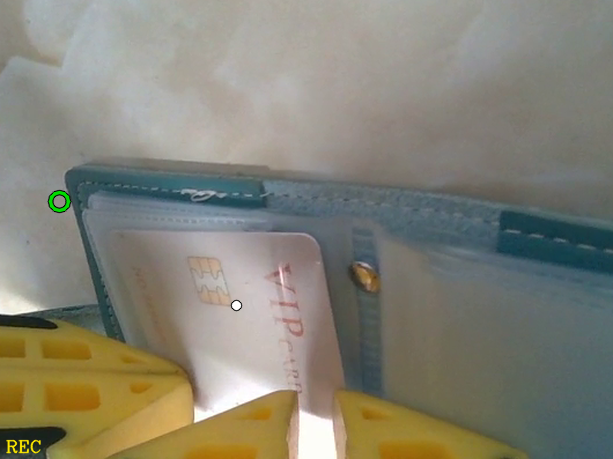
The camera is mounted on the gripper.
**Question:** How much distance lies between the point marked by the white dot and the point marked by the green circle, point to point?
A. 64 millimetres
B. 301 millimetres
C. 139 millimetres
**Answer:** A

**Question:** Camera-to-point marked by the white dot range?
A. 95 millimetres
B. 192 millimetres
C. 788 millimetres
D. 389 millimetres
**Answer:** A

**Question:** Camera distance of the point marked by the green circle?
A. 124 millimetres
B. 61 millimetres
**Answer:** A

